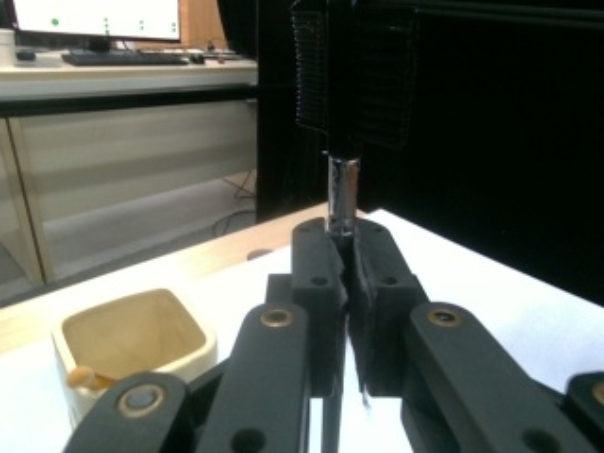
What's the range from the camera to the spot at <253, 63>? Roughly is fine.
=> Somewhere near 177 centimetres.
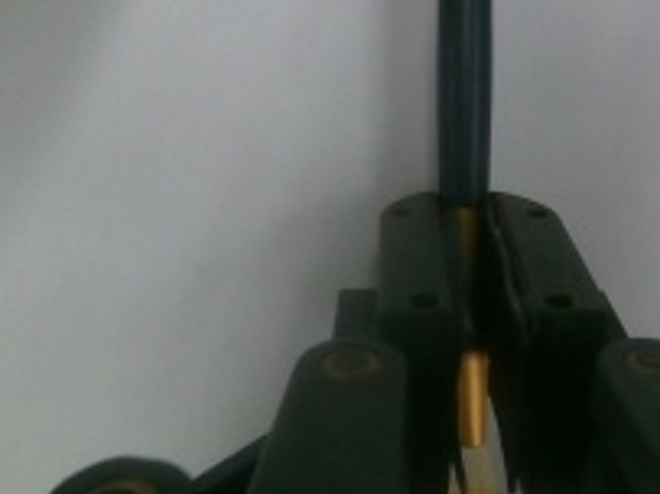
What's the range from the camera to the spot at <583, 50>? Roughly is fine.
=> Somewhere near 11 centimetres.
